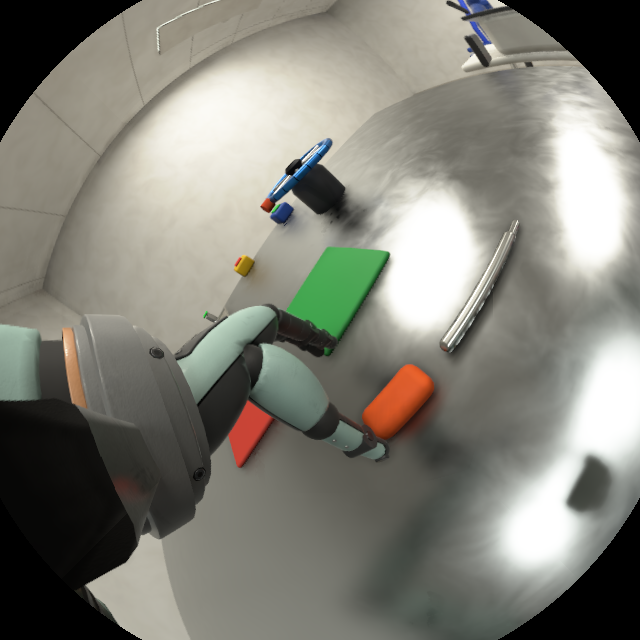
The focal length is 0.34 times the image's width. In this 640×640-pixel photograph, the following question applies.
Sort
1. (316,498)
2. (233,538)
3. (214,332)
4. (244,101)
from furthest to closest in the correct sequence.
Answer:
(244,101), (233,538), (316,498), (214,332)

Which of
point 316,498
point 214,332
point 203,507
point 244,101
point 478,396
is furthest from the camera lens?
point 244,101

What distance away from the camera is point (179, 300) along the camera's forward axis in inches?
109.00

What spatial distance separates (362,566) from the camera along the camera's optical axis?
0.09 meters

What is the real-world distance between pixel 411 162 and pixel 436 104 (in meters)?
0.35

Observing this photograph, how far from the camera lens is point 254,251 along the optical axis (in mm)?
3117

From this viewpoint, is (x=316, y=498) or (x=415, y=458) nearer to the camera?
(x=415, y=458)

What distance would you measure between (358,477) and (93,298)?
3.87 metres

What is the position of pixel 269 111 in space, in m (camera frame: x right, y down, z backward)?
(-0.813, -3.357, -2.357)

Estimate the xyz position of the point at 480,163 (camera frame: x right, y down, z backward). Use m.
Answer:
(0.196, -0.191, -0.170)

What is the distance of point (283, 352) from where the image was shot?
83 mm

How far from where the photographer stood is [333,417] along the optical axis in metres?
0.09

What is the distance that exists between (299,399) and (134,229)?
3.51 meters

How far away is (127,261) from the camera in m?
2.19

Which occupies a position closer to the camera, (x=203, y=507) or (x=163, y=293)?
(x=203, y=507)

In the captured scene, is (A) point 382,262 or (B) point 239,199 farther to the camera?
(B) point 239,199

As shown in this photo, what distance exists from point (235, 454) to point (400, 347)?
25.9 cm

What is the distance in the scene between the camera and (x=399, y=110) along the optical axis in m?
0.48

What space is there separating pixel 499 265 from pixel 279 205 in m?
0.62

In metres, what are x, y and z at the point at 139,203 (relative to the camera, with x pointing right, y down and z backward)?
(-2.493, -1.609, -2.019)

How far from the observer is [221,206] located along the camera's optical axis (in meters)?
2.65

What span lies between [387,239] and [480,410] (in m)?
0.20

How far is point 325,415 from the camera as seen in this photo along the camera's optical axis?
0.278 ft
